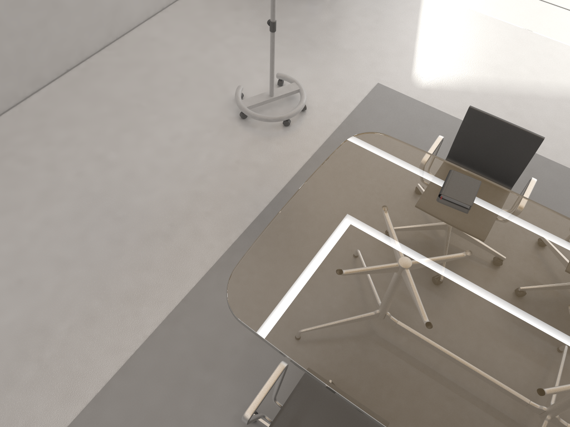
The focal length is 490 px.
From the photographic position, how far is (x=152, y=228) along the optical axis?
10.3 ft

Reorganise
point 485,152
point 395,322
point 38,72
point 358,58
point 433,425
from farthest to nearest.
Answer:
point 358,58 → point 38,72 → point 485,152 → point 395,322 → point 433,425

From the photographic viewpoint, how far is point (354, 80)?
4.05 metres

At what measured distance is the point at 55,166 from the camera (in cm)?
340

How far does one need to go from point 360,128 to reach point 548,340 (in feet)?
6.98

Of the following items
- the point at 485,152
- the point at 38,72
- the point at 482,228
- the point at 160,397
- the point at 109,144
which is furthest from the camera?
the point at 38,72

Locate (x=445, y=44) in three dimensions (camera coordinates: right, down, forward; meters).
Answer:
(1.42, -1.50, 4.39)

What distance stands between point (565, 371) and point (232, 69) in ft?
10.5

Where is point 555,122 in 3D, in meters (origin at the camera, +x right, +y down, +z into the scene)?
(2.11, -0.71, 3.84)

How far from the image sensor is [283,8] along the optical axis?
15.2 ft

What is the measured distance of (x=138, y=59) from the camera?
13.5ft

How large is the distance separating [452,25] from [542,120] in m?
1.33

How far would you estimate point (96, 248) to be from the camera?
3028 mm

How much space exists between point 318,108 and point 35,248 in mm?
2219

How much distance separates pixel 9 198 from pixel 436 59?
3.50 metres

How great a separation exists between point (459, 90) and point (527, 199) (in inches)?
72.7

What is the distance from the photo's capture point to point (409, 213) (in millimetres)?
2366

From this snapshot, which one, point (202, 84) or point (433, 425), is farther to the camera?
point (202, 84)

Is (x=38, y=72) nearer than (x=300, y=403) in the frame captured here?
No

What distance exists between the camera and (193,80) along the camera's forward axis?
3982 millimetres

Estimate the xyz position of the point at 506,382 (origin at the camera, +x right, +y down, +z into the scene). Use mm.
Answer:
(855, 653, 1907)

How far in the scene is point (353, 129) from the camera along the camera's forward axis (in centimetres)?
371
